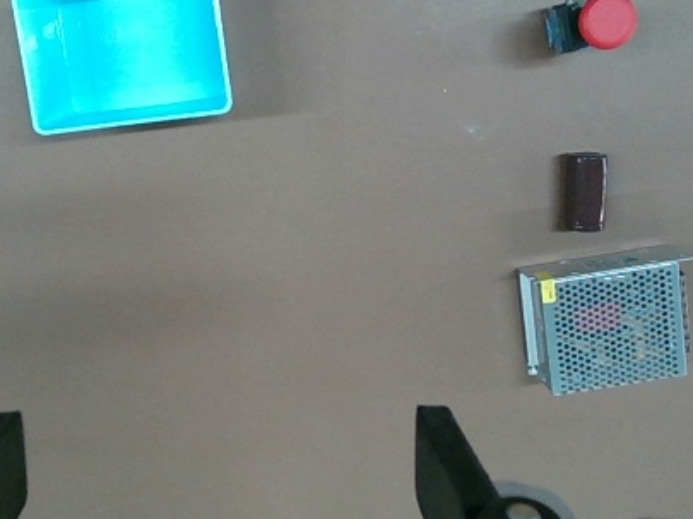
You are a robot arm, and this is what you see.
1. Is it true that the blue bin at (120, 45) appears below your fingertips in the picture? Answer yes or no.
no
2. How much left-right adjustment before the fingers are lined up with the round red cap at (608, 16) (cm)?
right: 24.5 centimetres
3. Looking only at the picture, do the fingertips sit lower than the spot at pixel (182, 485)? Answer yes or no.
no
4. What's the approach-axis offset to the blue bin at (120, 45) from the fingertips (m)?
0.381 metres
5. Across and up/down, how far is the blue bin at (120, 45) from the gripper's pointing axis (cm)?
left: 10.7 centimetres / up: 13.2 centimetres
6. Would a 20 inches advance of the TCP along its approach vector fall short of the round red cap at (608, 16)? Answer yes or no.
no
